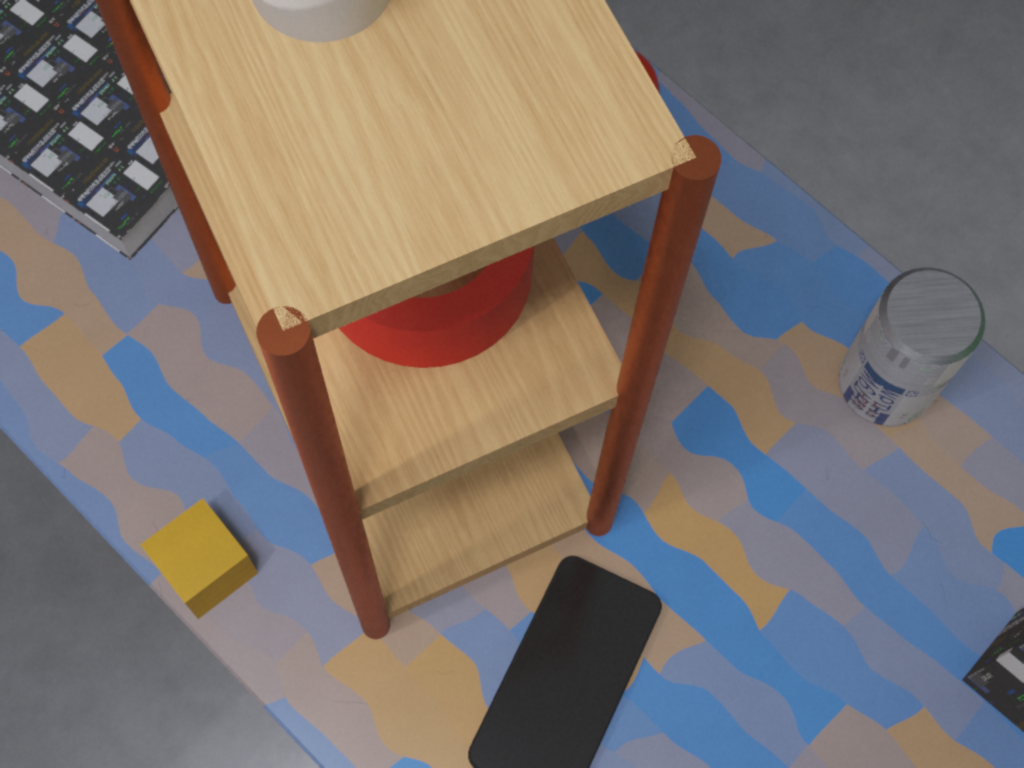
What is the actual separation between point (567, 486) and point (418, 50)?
1.586 ft

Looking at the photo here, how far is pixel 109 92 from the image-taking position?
1083 millimetres

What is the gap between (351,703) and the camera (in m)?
0.967

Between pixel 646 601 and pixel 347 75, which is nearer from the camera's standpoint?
pixel 347 75

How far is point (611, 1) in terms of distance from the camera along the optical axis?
87.92 inches

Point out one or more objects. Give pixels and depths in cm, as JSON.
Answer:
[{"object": "cube", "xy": [200, 558], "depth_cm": 94.9}]

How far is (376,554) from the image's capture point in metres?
0.984

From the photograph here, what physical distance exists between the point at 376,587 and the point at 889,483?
1.217 feet

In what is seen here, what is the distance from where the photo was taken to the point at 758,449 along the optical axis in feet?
3.387

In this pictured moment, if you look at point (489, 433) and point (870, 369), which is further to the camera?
point (870, 369)

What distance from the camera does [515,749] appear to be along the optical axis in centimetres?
95.0

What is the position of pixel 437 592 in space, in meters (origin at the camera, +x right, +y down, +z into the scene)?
(-0.048, 0.135, 0.981)

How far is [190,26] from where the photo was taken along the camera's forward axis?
22.31 inches

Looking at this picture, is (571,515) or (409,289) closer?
(409,289)

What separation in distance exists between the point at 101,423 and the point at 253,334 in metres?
0.119

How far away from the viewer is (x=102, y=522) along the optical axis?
1.006 metres

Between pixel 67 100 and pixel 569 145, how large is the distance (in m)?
0.637

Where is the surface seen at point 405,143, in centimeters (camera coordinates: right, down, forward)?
(-3.9, -8.7, 55.1)
